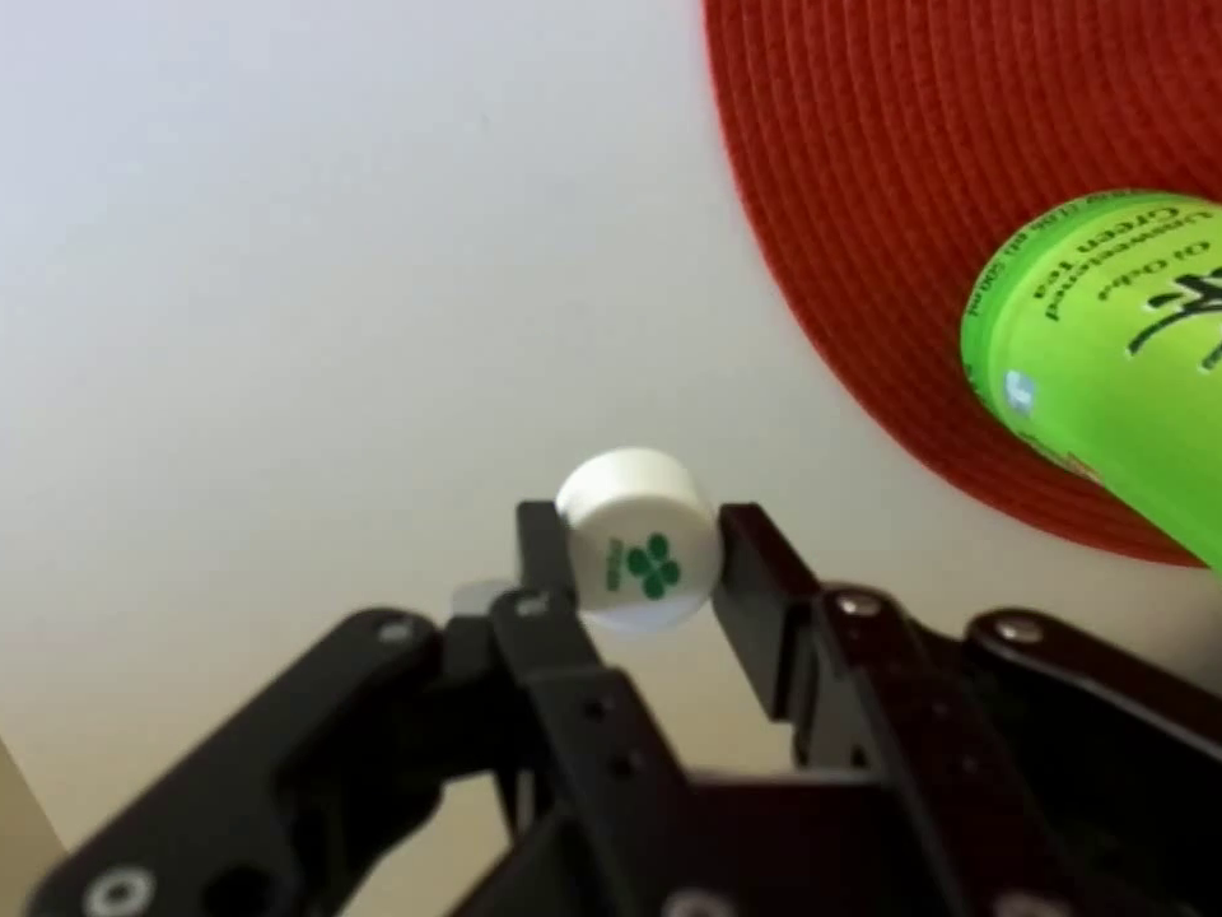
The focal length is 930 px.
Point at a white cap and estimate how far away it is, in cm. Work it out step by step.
Position in the image: (634, 507)
Edge pixels: (621, 448), (664, 627)
Size in the image = sqrt((664 - 621)**2 + (627 - 448)**2) = 184 px
True size ~ 3.3 cm
Depth = focal length * true size / size in the image = 930 * 3.3 / 184 = 16.7 cm
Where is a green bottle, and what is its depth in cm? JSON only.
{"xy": [1127, 313], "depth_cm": 18.4}
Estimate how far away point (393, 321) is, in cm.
25.6
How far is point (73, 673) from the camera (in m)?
0.315
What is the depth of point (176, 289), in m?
0.257
